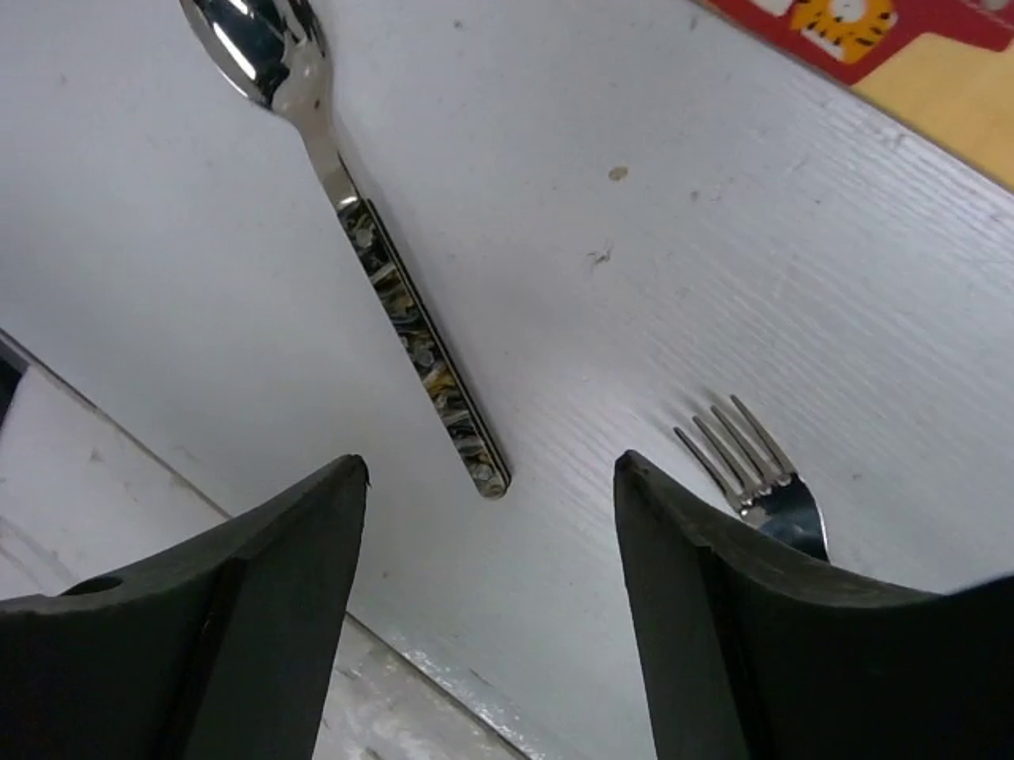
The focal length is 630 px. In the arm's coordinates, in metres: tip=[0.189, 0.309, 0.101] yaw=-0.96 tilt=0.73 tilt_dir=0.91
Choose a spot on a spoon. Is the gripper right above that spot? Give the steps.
Spoon: at (381, 269)
Going straight down, the gripper lands at: (550, 401)
Offset right in the picture: about -0.056 m
Offset up in the picture: about 0.046 m
Picture right, in the arm's axes = (cos(yaw), sin(yaw)) = (cos(-0.96), sin(-0.96)) = (0.574, -0.819)
Picture up, in the arm's axes = (-sin(yaw), cos(yaw)) = (0.819, 0.574)
Move = offset right * picture right + offset up * picture up = -0.056 * (0.574, -0.819) + 0.046 * (0.819, 0.574) = (0.006, 0.072) m
Goal = tip + move = (0.189, 0.309) + (0.006, 0.072) = (0.195, 0.381) m
Length of the move = sqrt(0.006^2 + 0.072^2) = 0.072 m
Lined up (within 0.02 m)? 0.072 >= 0.02, so no
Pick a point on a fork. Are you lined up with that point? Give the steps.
Fork: at (761, 467)
Going straight down, the gripper lands at: (550, 401)
Offset right in the picture: about 0.071 m
Offset up in the picture: about -0.019 m
Picture right, in the arm's axes = (cos(yaw), sin(yaw)) = (cos(-0.96), sin(-0.96)) = (0.574, -0.819)
Picture up, in the arm's axes = (-sin(yaw), cos(yaw)) = (0.819, 0.574)
Move = offset right * picture right + offset up * picture up = 0.071 * (0.574, -0.819) + (-0.019) * (0.819, 0.574) = (0.025, -0.069) m
Goal = tip + move = (0.189, 0.309) + (0.025, -0.069) = (0.214, 0.240) m
Length of the move = sqrt(0.025^2 + (-0.069)^2) = 0.073 m
Lined up (within 0.02 m)? 0.073 >= 0.02, so no
